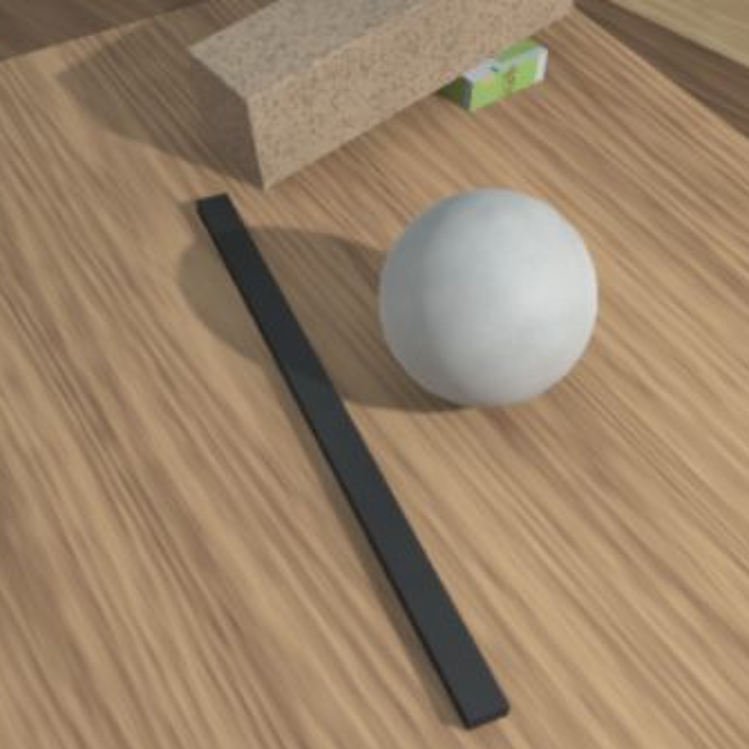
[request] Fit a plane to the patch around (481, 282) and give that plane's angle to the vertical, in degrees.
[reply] 51°
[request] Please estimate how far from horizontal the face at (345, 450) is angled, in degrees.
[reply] 1°
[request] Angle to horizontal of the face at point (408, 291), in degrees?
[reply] 62°
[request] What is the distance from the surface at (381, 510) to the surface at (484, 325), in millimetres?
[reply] 62 millimetres
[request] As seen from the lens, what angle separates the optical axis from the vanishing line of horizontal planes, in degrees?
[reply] 47°
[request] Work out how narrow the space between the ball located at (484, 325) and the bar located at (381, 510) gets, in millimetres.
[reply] 22 millimetres
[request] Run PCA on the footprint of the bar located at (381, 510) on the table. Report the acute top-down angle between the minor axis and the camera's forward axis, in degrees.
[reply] 66°
